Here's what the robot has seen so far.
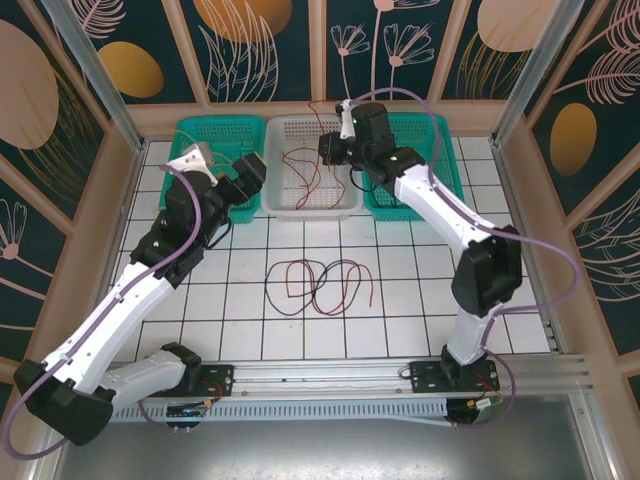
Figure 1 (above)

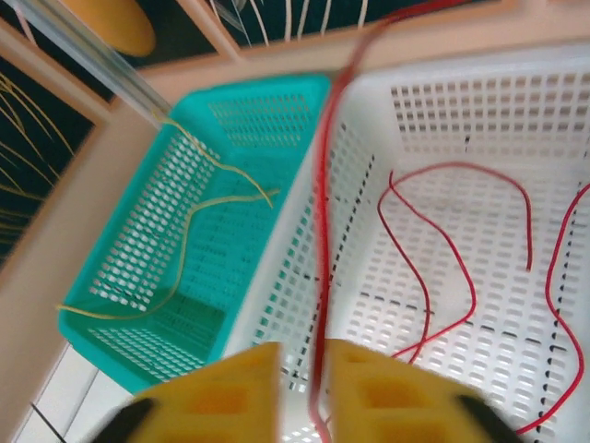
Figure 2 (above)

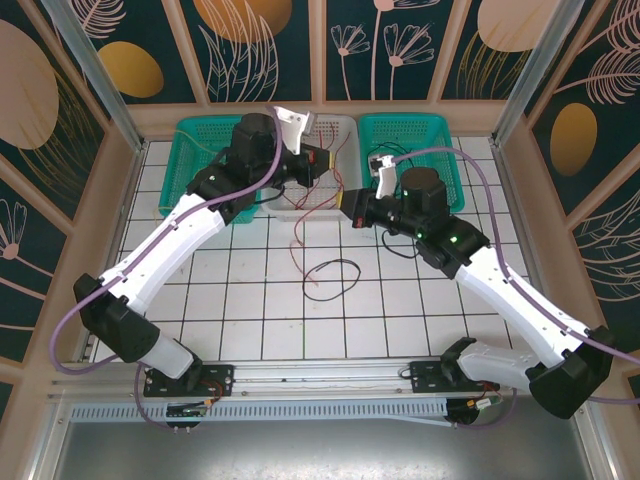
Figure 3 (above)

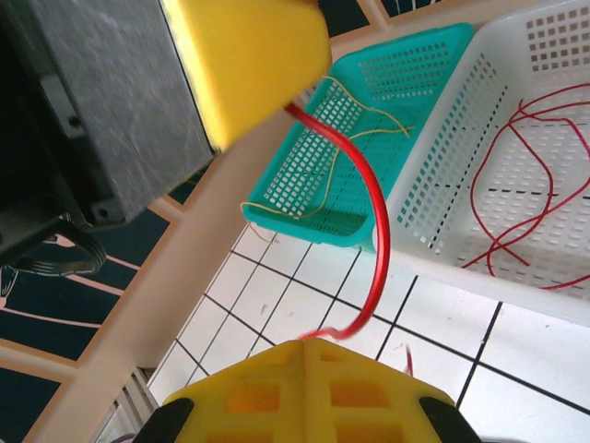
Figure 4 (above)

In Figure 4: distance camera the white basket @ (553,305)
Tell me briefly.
Depth: 9.8 inches.
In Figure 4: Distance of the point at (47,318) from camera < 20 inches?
no
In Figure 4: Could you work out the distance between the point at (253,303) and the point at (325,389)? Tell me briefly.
Somewhere around 22.3 inches.
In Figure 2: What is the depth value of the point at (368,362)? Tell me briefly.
I'd say 3.0 inches.
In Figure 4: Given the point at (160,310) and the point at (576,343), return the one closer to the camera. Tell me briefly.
The point at (576,343) is in front.
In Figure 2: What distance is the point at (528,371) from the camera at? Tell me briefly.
Depth: 10.6 inches.
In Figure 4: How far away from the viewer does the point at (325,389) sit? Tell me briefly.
About 2.6 inches from the camera.
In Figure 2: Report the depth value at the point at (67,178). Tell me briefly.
That's 23.8 inches.
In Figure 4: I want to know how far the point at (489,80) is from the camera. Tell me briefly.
Depth: 17.9 inches.
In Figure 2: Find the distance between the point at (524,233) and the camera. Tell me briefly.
Close to 12.3 inches.
